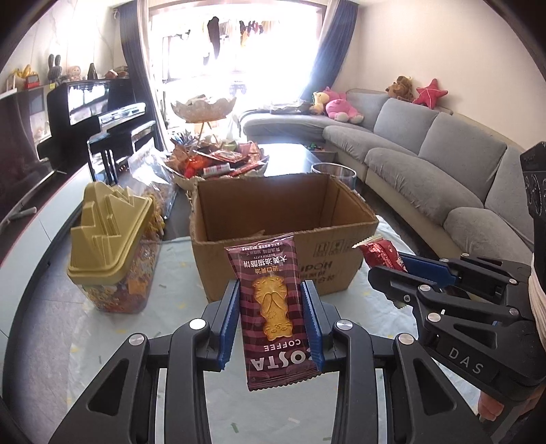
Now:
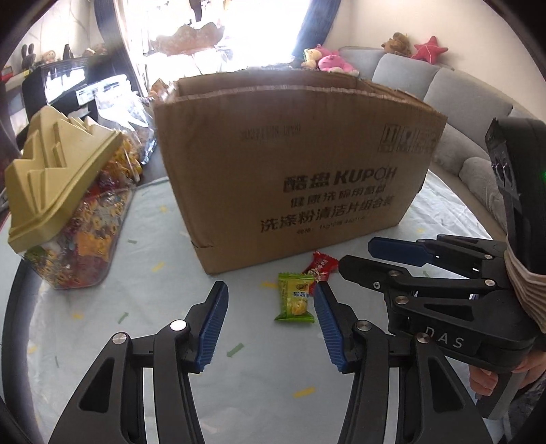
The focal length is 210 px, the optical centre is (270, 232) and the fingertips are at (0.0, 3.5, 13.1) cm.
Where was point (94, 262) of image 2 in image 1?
[136, 298]
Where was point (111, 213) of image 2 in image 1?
[147, 264]
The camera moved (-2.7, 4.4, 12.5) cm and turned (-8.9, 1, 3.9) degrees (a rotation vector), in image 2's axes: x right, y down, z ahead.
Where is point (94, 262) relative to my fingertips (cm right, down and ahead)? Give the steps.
Match in image 1: (136, 298)
Lens distortion: too large to triangulate
Depth by eye ≈ 15.9 cm
Right of the camera ≈ -18.3 cm
Down from the camera ≈ 3.2 cm
From the fingertips = (right, down, depth) − fingertips = (-18.3, 3.2, 15.9) − (0.0, 3.5, 13.1) = (-18.3, -0.3, 2.8) cm
Would closing now pinch that exact spot? no
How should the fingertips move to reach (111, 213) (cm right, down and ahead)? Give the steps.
Match in image 1: (147, 264)
Lens distortion: too large to triangulate
Depth by eye ≈ 20.0 cm
Right of the camera ≈ -19.2 cm
Down from the camera ≈ -2.3 cm
From the fingertips = (right, down, depth) − fingertips = (-19.2, -2.3, 20.0) − (0.0, 3.5, 13.1) = (-19.2, -5.8, 6.9) cm
Would closing now pinch that exact spot? no
